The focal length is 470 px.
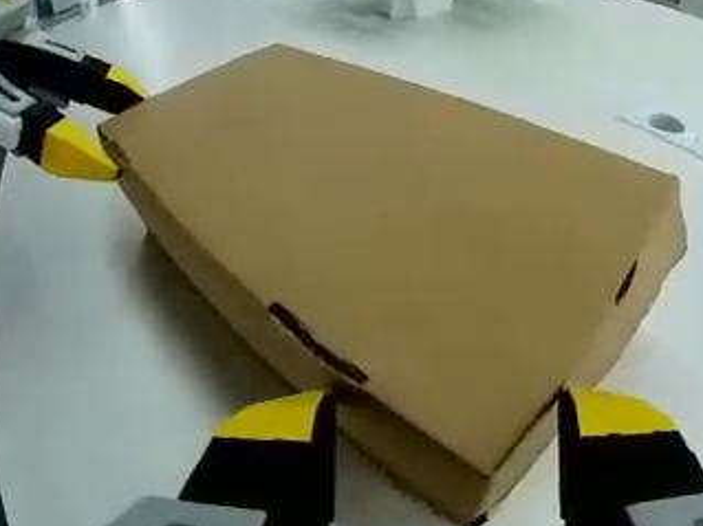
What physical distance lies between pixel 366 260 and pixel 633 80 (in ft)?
1.552

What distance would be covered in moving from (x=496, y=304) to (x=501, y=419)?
0.036m

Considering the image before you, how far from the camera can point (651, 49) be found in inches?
19.86

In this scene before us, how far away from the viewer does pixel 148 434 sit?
212 millimetres

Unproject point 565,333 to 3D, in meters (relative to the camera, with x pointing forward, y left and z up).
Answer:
(0.117, -0.057, -0.021)

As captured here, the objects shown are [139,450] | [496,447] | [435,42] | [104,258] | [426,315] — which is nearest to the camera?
[496,447]

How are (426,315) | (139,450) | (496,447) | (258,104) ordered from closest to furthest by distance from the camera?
(496,447) → (426,315) → (139,450) → (258,104)

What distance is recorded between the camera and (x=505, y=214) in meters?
0.152

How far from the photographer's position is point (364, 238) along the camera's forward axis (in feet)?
0.508

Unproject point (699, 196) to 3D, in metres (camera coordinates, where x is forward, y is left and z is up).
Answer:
(0.279, -0.263, 0.043)

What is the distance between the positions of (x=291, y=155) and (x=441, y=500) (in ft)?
0.485

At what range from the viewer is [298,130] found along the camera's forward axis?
21.2 centimetres

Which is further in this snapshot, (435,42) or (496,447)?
(435,42)

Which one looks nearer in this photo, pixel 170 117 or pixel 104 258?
pixel 170 117

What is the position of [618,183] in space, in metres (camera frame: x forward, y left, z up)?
(0.156, -0.102, 0.029)

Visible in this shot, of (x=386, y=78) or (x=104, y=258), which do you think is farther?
(x=104, y=258)

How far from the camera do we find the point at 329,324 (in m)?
0.132

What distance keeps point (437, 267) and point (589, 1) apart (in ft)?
2.876

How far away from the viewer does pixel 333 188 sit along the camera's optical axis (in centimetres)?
17.7

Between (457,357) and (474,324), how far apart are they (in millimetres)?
12

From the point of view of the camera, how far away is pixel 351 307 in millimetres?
136

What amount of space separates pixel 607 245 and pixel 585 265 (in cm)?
1.3

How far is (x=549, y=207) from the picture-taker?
15.1 cm
